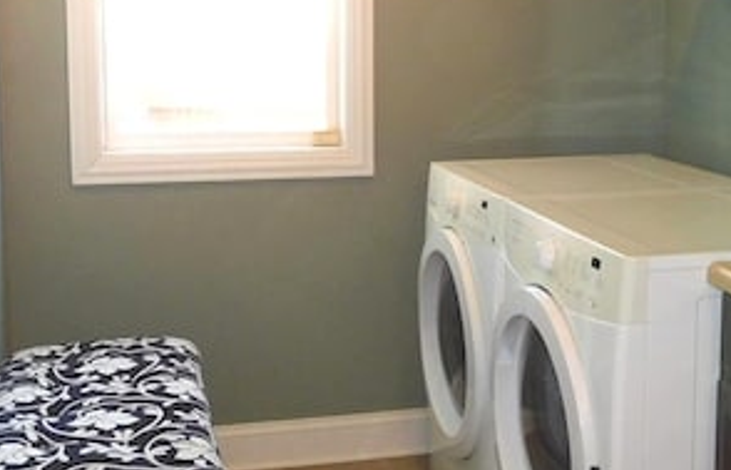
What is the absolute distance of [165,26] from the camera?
132 inches

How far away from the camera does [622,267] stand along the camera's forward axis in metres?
1.94

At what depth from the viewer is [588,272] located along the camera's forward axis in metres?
2.07

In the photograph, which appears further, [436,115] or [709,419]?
[436,115]

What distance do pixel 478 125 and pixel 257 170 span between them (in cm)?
64

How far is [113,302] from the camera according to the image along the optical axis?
339 cm

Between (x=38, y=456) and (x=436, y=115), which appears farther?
(x=436, y=115)

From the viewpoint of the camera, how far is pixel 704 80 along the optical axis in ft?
10.7

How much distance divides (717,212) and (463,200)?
0.67m

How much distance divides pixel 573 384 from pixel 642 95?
1666 millimetres

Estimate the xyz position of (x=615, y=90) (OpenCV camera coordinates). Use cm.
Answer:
(74, -42, 352)

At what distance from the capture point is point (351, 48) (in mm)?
3368

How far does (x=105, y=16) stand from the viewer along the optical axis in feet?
10.8

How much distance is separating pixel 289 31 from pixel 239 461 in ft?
3.96

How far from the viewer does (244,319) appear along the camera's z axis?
3464mm

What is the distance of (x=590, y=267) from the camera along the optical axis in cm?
205

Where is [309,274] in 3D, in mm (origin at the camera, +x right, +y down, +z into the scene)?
(-153, 110, 3484)

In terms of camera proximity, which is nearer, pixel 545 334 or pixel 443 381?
pixel 545 334

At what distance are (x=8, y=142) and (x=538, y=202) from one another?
1.48m

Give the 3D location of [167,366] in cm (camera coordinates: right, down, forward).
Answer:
(-43, 29, 280)

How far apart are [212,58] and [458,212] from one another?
2.99 feet
